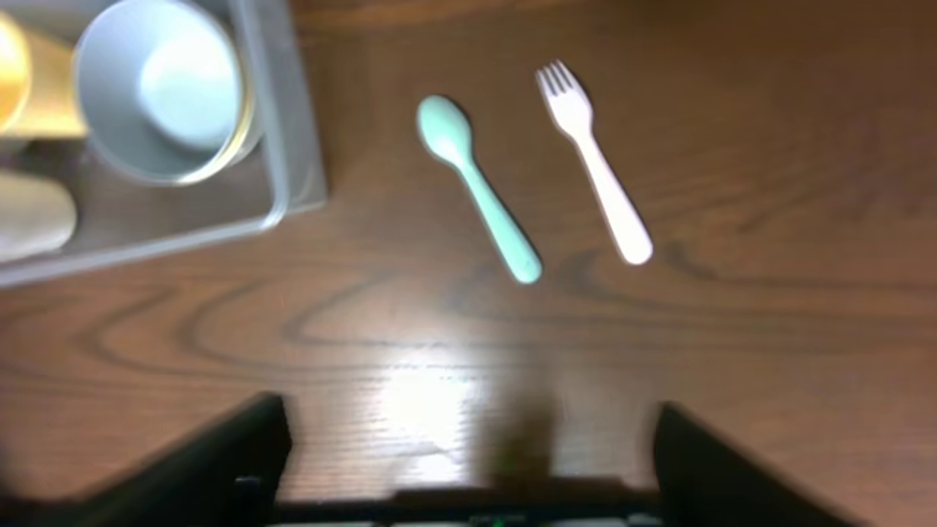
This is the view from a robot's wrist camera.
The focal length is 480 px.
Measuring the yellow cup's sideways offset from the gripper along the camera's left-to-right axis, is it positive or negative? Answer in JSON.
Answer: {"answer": "negative"}
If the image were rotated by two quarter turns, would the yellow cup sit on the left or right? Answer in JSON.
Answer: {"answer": "right"}
